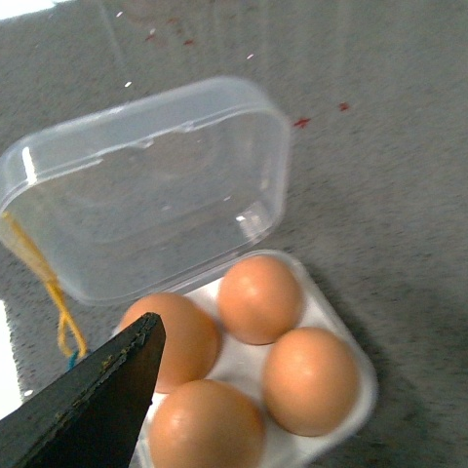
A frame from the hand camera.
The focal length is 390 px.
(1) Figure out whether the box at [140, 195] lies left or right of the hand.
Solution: Left
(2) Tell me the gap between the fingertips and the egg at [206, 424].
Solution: 65 millimeters
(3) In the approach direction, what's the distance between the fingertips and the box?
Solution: 90 millimeters
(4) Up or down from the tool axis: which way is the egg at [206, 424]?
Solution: Down
